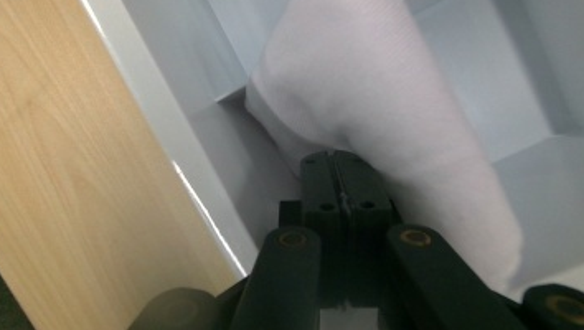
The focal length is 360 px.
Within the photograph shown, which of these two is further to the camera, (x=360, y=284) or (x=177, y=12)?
(x=177, y=12)

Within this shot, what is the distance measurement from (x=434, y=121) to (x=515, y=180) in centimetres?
6.2

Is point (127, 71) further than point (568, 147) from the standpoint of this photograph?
No

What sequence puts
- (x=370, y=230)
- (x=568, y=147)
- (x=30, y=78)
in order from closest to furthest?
1. (x=370, y=230)
2. (x=568, y=147)
3. (x=30, y=78)

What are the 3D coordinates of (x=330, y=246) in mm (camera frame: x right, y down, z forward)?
(8, 18, 78)

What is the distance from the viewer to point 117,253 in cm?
18.7

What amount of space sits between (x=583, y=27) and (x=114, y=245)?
21.9cm

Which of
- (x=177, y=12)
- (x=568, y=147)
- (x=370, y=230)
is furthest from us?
(x=568, y=147)

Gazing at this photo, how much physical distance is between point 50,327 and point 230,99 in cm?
18.1

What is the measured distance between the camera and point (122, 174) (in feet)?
0.584

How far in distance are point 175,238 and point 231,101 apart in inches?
3.68

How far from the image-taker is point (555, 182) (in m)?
0.117

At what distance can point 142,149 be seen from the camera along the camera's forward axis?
0.572 ft

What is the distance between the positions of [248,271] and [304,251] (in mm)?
31

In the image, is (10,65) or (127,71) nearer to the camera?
(127,71)

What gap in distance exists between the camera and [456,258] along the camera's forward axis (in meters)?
0.062

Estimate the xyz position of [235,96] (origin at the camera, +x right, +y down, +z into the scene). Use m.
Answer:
(-0.018, -0.022, 0.117)

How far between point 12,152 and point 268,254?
18.2 centimetres

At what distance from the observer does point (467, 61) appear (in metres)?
0.146

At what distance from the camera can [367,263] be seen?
7.9 cm

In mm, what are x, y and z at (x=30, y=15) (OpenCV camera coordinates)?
(-122, -70, 168)

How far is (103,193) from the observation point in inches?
7.14

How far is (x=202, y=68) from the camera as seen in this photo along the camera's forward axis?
11.1 cm
